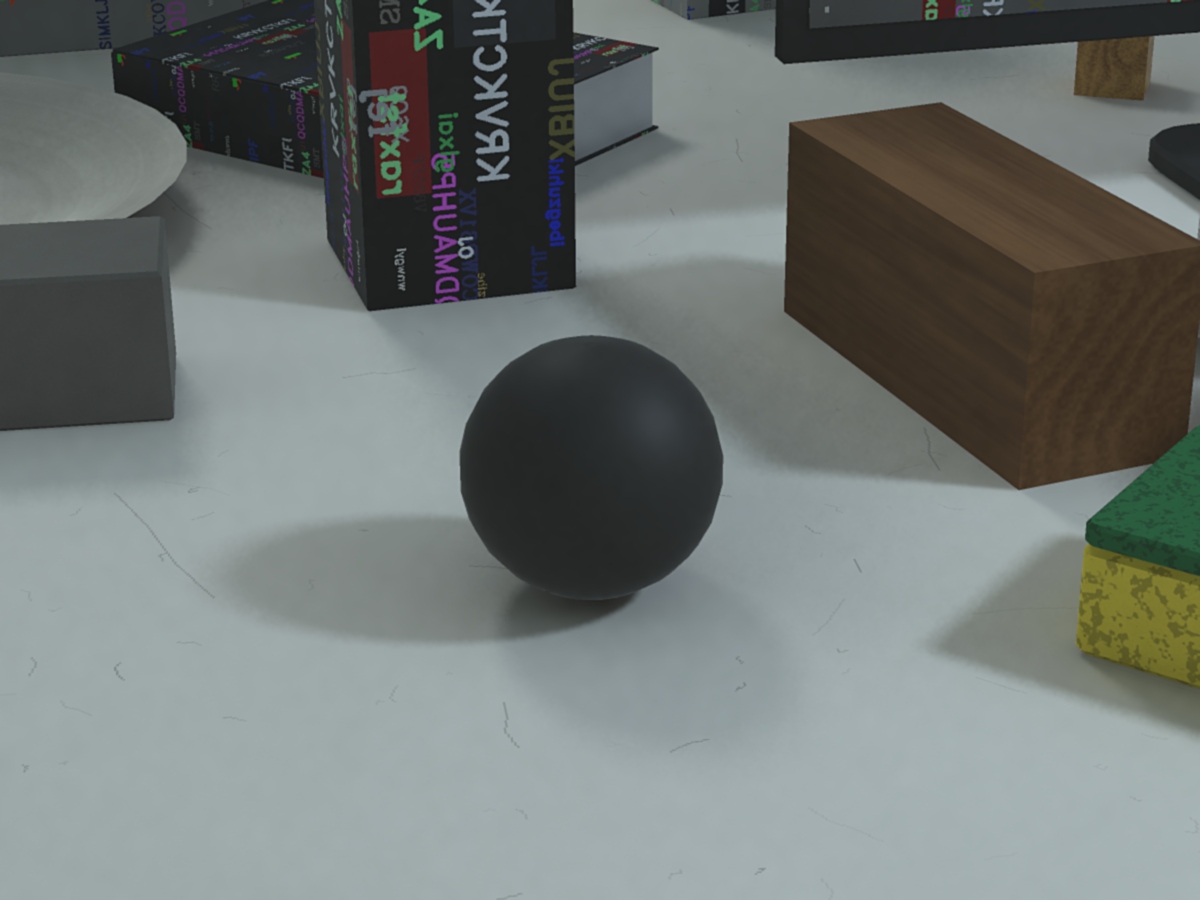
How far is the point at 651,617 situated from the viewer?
2.007 ft

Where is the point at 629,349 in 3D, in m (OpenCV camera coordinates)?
(0.007, -0.025, 0.601)

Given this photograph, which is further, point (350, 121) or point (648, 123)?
point (648, 123)

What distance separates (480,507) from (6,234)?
0.217 m

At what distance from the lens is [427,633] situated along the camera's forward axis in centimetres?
60.5

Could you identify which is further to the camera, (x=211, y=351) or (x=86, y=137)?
(x=86, y=137)

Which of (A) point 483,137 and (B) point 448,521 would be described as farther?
(A) point 483,137

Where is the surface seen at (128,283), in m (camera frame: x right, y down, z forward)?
(-0.136, -0.048, 0.702)

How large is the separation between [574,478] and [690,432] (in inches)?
1.28

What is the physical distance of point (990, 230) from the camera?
680mm

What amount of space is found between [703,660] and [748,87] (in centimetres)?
48.8

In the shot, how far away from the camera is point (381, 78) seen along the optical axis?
770mm

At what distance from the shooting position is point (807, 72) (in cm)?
105.3

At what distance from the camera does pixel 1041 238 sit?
674mm

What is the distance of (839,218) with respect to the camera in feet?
2.463

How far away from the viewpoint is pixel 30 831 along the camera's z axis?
0.527 metres

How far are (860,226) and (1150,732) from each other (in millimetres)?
227
